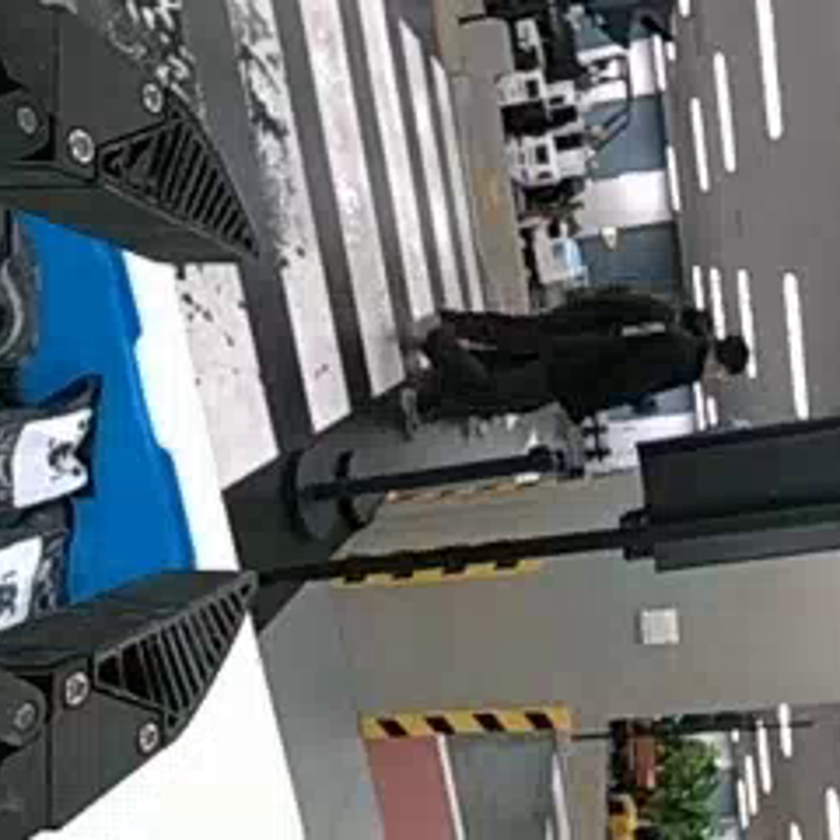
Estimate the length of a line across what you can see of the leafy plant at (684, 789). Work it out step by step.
Real span ≈ 80.1 cm
Opposite edges: (658, 786), (714, 794)
Apparent span = √((714 - 658)² + (794 - 786)²) = 57 px
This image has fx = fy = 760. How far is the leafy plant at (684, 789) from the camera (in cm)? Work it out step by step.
Depth = focal length × real span / apparent span = 760 × 80.1 / 57 = 1068.0 cm
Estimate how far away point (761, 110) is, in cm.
711.4
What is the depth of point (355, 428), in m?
3.292
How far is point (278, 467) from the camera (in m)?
2.542
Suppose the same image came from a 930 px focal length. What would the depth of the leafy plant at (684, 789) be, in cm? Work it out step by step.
Depth = focal length × real span / apparent span = 930 × 80.1 / 57 = 1306.9 cm
